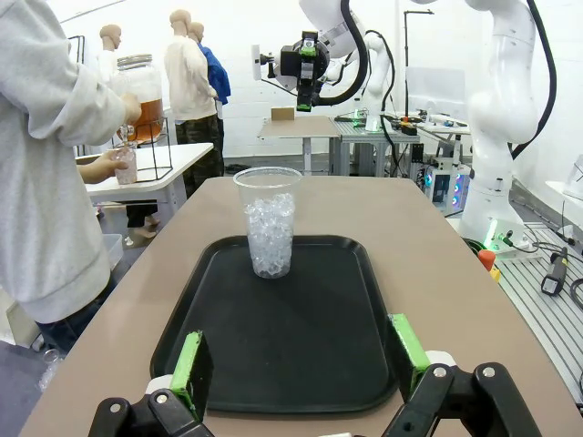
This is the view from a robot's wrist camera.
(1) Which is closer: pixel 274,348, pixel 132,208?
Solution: pixel 274,348
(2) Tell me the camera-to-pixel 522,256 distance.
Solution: ~0.700 m
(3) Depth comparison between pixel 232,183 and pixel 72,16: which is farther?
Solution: pixel 72,16
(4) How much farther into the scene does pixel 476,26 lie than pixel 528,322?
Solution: ~2.833 m
